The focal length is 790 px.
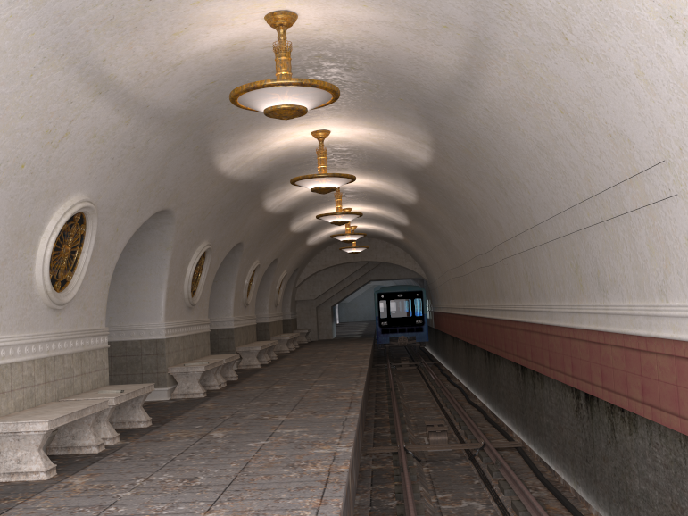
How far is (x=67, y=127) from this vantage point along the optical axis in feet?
23.5

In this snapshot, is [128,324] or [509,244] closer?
[509,244]

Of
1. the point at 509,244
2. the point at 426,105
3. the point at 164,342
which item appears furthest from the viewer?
the point at 164,342

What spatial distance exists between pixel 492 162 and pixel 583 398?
2984 mm

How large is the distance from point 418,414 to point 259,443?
397 inches

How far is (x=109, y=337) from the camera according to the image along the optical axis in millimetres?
12691

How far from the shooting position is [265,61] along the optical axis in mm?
8413

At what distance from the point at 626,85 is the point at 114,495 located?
4.68 metres

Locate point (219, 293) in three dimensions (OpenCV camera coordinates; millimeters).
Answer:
(-2956, 833, 18671)

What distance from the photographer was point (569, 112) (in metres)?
6.41

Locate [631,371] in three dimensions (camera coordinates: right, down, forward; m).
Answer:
(2.47, 0.98, 6.84)

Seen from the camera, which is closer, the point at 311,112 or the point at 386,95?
the point at 386,95

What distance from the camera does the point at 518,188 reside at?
9490 mm

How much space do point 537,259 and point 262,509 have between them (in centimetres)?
592

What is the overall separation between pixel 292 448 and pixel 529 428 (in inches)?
234

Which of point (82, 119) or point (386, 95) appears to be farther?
point (386, 95)

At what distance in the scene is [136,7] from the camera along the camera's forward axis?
6.23 metres

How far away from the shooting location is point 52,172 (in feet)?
24.4

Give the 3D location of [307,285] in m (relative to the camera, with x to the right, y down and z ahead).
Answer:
(-1.49, 1.10, 32.10)

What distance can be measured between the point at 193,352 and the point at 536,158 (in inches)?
332

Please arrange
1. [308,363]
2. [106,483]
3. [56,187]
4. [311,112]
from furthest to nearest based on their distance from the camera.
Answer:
[308,363] > [311,112] > [56,187] > [106,483]

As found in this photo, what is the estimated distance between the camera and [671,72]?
4.59 metres

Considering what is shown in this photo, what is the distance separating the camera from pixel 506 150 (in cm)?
881
